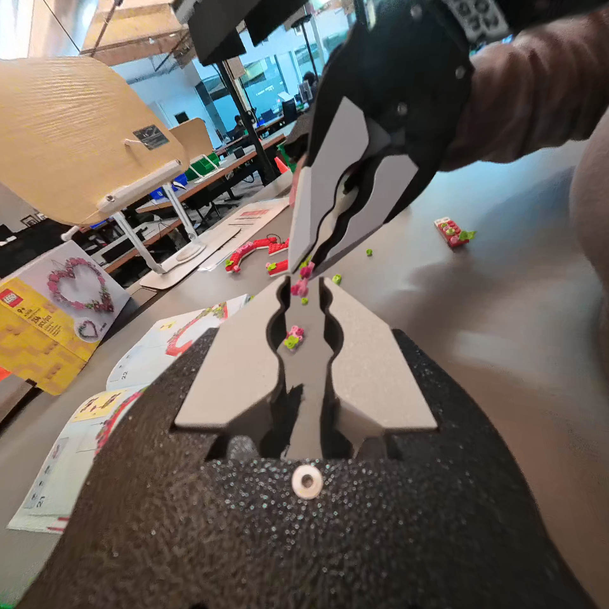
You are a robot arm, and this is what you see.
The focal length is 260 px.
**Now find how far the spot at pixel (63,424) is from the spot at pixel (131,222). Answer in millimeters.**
3690 mm

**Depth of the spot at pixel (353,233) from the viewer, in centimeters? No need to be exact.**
17 cm

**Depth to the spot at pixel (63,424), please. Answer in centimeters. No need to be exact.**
30 cm

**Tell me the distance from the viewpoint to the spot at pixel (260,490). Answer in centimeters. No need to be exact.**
5 cm

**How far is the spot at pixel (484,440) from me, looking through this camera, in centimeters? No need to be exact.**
6 cm

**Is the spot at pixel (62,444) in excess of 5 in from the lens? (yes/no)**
yes

